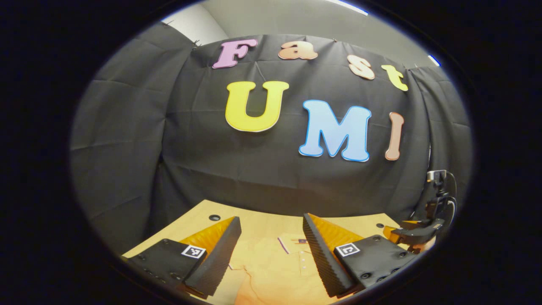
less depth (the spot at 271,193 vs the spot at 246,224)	The spot at 246,224.
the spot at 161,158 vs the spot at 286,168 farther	The spot at 161,158.
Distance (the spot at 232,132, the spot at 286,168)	14.6 inches.
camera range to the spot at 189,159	30.6 inches.
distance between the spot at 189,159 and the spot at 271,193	22.7 inches.
